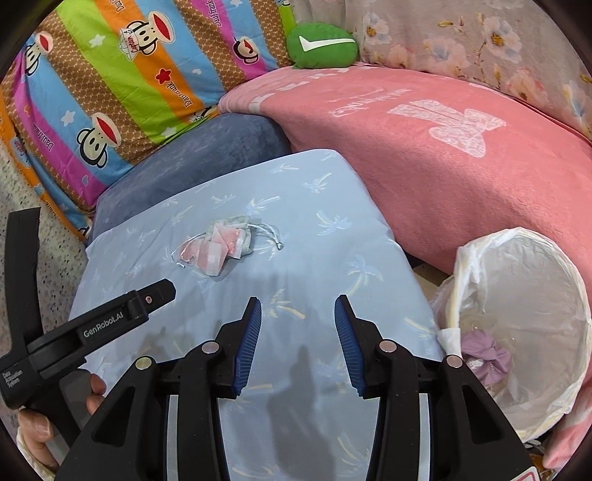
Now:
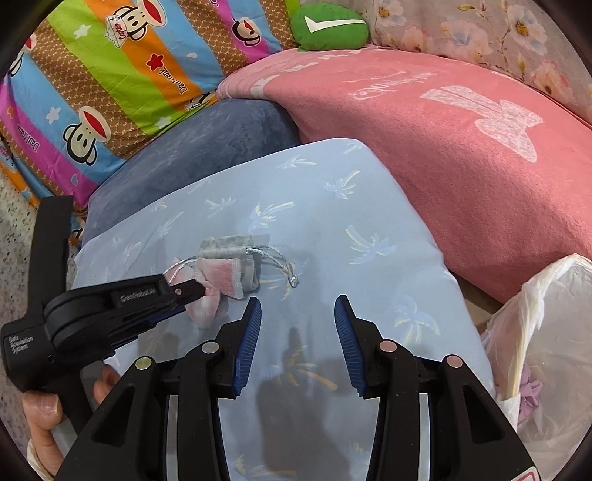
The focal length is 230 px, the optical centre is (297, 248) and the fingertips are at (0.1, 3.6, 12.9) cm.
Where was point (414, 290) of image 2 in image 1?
[364, 251]
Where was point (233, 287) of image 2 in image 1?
[235, 249]
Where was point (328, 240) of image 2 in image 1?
[302, 220]
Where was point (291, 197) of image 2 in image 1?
[277, 193]
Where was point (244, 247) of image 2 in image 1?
[245, 223]
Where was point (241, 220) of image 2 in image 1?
[240, 209]
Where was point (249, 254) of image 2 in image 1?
[248, 228]
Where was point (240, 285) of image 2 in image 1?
[240, 249]
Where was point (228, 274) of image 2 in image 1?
[234, 238]
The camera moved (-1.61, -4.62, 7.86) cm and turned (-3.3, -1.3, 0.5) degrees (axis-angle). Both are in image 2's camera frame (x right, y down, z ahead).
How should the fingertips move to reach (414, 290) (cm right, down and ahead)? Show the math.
Same point in image 1: (364, 251)
Lens distortion: too large to triangulate
Depth by eye ≈ 16.9 cm
Right of the camera ≈ 9.6 cm
Down from the camera ≈ 3.4 cm
Offset = (right, down, depth) − fingertips = (9.6, 3.4, 16.9) − (0.1, 3.6, 12.9) = (9.5, -0.2, 4.0) cm
Between the fingers? no
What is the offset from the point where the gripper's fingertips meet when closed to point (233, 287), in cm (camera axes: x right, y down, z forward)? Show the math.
Same point in image 1: (235, 249)
Lens distortion: small
Corrected for the turn = (235, 249) rotated by (3.3, 1.3, -0.5) degrees = (240, 236)
Disparity in y = 236 − 287 = -51 px
Pixels from centre = 236 − 248 = -12 px
Depth = (focal length × move down − pixels from centre × move ahead) ÷ disparity = (230 × (-4.62) − (-12) × 7.86) ÷ (-51) = (-1062.6 − (-94.32)) ÷ (-51) = -968.28 ÷ (-51) = 19.0 cm
Right of the camera ≈ -5.5 cm
Down from the camera ≈ 3.3 cm
Offset = (right, down, depth) − fingertips = (-5.5, 3.3, 19.0) − (0.1, 3.6, 12.9) = (-5.6, -0.3, 6.1) cm
Between the fingers? no
